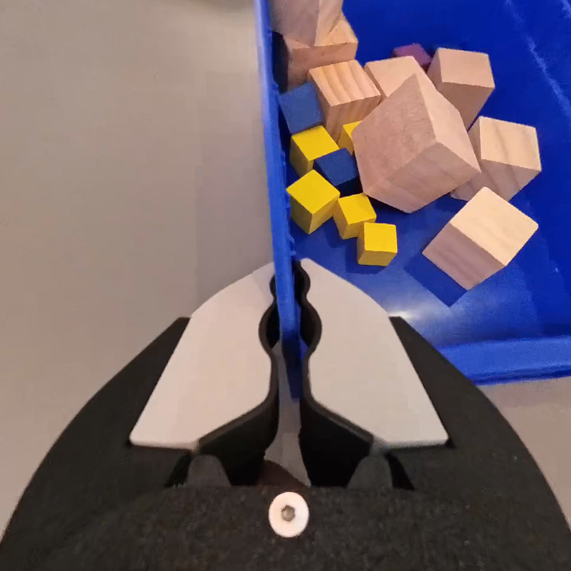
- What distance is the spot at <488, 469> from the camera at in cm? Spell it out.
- six centimetres
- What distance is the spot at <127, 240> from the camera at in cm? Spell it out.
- twenty-two centimetres
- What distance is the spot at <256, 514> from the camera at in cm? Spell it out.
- five centimetres
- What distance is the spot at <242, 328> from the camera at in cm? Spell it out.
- nine centimetres
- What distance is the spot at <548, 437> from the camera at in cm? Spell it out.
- eighteen centimetres
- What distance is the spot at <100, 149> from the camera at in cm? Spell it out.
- twenty-five centimetres
